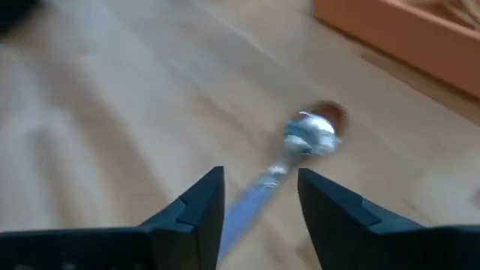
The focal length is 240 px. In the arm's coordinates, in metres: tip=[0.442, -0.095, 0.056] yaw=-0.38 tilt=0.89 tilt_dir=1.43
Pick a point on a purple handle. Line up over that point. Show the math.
Purple handle: pixel (249, 203)
Spot straight below the gripper: (286, 203)
Error right in the image ≈ -0.023 m
Error up in the image ≈ 0.001 m
Image right, in the arm's axes = (cos(yaw), sin(yaw)) = (cos(-0.38), sin(-0.38)) = (0.929, -0.371)
Image up, in the arm's axes = (-sin(yaw), cos(yaw)) = (0.371, 0.929)
Move = error right × image right + error up × image up = -0.023 × (0.929, -0.371) + 0.001 × (0.371, 0.929) = (-0.021, 0.009) m
Target = tip + move = (0.442, -0.095) + (-0.021, 0.009) = (0.421, -0.086) m
Distance to move = √((-0.021)² + 0.009²) = 0.023 m
Lined up already (within 0.02 m)? 0.023 ≥ 0.02, so no
